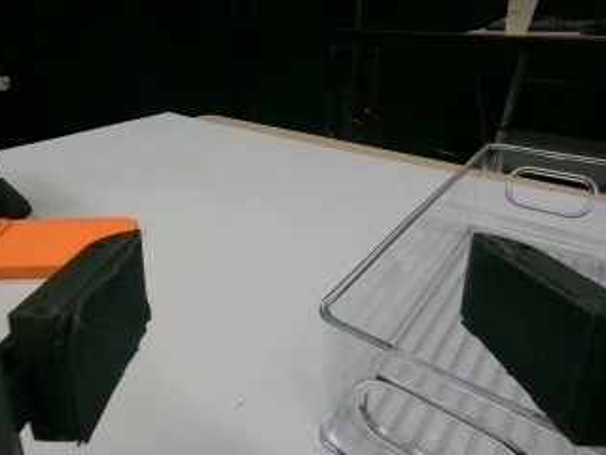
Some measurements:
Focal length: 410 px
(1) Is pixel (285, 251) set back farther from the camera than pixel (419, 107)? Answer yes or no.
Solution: no
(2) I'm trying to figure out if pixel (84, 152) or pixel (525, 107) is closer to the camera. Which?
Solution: pixel (84, 152)
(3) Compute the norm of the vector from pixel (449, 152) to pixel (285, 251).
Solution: 184.3 cm
